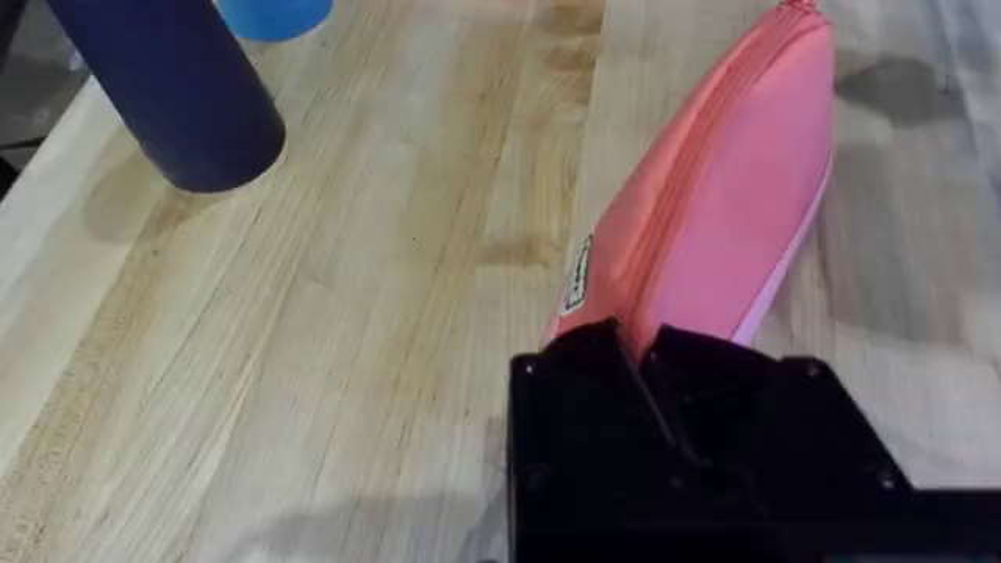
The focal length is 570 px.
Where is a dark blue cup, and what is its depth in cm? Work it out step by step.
Location: (174, 85)
Endpoints: (117, 110), (232, 35)
Size in the image = √((232 − 117)² + (110 − 35)²) = 137 px
True size ≈ 6.7 cm
Depth = focal length × true size / size in the image = 570 × 6.7 / 137 = 27.9 cm
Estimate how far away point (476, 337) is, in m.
0.281
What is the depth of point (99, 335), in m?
0.283
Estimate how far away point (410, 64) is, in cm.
36.7
